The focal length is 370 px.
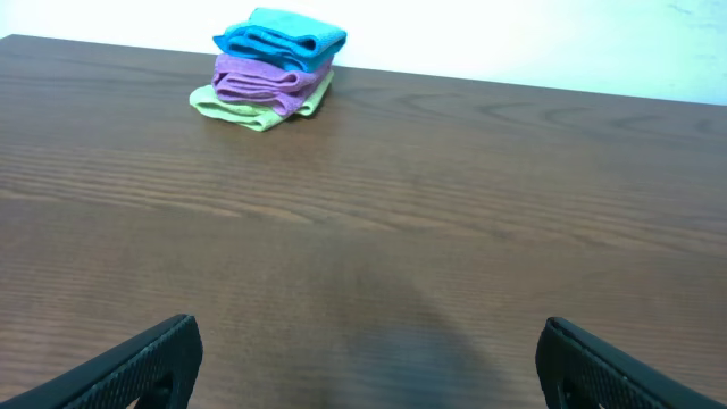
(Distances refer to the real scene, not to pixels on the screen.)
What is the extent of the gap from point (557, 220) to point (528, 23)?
35.5 centimetres

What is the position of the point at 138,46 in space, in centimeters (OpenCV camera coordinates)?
(-35.8, -25.0, 57.4)

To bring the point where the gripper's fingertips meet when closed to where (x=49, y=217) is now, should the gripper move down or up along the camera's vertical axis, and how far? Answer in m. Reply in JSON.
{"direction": "up", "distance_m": 0.024}

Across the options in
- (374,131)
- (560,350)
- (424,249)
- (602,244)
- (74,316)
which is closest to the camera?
(560,350)

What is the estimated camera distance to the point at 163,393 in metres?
0.082

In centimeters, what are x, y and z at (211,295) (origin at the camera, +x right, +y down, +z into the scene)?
(-11.0, 6.4, 26.1)

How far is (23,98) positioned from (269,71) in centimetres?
29.6

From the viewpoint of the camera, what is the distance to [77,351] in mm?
224

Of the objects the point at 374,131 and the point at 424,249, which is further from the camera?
the point at 374,131

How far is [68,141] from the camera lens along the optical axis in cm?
37.7

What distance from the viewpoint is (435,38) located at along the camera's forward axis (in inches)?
22.30

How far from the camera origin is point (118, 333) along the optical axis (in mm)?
234

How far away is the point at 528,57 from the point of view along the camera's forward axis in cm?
58.3

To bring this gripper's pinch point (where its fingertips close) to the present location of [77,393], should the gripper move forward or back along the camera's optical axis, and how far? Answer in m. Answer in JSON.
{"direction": "back", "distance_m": 0.037}

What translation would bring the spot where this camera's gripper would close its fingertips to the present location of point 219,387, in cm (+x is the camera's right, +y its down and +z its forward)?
(-8.6, 7.5, 12.2)

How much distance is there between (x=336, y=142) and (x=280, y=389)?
0.272 metres

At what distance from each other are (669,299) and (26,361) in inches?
18.00

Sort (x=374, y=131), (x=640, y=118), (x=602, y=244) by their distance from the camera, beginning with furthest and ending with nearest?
1. (x=640, y=118)
2. (x=374, y=131)
3. (x=602, y=244)

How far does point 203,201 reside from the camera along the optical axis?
331 millimetres

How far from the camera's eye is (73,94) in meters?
0.445

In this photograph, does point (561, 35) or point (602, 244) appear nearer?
point (602, 244)

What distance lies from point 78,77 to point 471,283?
54.6cm

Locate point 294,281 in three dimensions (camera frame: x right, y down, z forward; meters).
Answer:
(-0.054, 0.057, 0.278)

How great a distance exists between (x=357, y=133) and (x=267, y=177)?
0.130 meters

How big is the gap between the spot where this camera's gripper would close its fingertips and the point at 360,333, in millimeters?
165

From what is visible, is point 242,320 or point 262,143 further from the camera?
point 262,143

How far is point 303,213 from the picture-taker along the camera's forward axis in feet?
1.093
